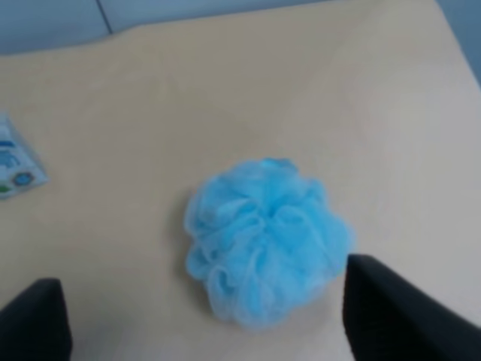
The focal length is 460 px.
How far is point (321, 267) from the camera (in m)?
0.353
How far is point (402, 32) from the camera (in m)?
0.562
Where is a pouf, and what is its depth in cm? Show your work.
Position in the image: (264, 237)
Endpoints: (220, 175), (303, 303)
Size in pixels = sqrt((303 - 220)**2 + (303 - 175)**2) = 153 px
Real size ~ 12.3 cm
Distance from the camera = focal length * real size / size in pixels = 460 * 12.3 / 153 = 37.0 cm
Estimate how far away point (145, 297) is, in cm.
43.2
